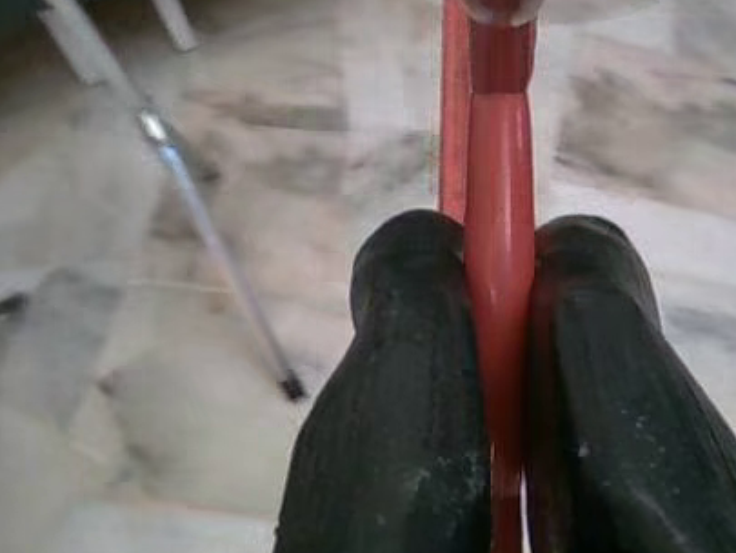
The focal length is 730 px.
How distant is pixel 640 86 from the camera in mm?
1126

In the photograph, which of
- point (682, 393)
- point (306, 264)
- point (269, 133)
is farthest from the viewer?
point (269, 133)

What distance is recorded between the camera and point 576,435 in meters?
0.061

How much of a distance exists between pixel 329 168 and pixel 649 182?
0.484 m

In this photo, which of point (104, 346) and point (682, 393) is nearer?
point (682, 393)

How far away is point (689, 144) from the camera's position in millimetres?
1032

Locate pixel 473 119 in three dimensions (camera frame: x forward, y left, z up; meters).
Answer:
(0.087, -0.013, 0.019)

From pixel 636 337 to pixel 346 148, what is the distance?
112.2 cm

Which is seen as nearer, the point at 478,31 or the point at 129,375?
the point at 478,31

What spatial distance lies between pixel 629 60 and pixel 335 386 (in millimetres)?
1239

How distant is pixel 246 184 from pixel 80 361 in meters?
0.350

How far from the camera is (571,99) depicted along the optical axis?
113.9cm

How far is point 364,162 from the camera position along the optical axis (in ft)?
3.736

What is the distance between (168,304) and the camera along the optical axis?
1043mm

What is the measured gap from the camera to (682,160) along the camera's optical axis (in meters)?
1.018

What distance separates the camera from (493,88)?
8.4 centimetres

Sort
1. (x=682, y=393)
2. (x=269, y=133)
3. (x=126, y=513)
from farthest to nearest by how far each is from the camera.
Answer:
(x=269, y=133) → (x=126, y=513) → (x=682, y=393)

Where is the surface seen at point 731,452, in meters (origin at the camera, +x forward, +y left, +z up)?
(0.060, -0.031, -0.015)

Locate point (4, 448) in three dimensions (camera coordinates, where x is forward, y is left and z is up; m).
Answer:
(0.965, 0.451, -0.212)

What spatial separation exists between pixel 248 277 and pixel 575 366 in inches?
39.19

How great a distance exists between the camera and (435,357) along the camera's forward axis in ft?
0.219

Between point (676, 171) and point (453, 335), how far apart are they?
1045mm
